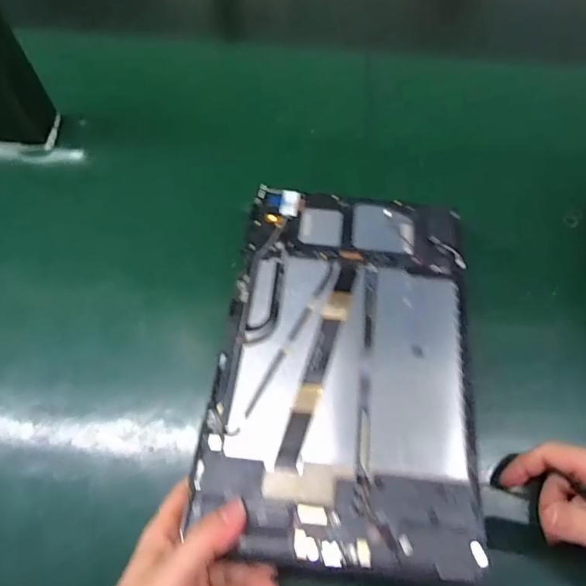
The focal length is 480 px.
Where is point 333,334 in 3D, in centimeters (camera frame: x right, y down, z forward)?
(2.5, 2.6, 29.8)

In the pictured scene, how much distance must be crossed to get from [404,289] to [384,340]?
0.136 ft

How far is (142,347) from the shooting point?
0.344 m

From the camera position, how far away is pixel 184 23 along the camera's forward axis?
3.462 feet

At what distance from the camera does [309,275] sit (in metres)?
0.323

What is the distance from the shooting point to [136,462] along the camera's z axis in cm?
30.9

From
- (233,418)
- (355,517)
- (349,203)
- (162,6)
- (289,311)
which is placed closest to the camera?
(355,517)

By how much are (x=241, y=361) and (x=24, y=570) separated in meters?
0.172

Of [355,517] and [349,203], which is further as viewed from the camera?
[349,203]

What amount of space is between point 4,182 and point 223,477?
31.9 centimetres

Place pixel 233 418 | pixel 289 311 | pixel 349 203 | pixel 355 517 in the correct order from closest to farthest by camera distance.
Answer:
pixel 355 517
pixel 233 418
pixel 289 311
pixel 349 203

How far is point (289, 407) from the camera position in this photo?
0.275m

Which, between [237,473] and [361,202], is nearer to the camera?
[237,473]

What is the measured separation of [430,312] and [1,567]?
0.296 m

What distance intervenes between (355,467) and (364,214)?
181mm

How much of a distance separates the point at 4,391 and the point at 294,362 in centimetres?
20.2

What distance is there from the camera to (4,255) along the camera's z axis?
372 mm

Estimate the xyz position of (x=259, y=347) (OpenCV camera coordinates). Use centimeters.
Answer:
(-2.0, 3.4, 29.5)

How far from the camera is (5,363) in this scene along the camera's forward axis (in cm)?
33.8

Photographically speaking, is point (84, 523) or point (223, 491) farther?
point (84, 523)

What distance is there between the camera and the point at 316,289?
1.040 feet

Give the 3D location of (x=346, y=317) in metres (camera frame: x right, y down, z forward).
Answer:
(0.034, 0.016, 0.303)

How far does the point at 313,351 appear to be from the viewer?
0.292 m
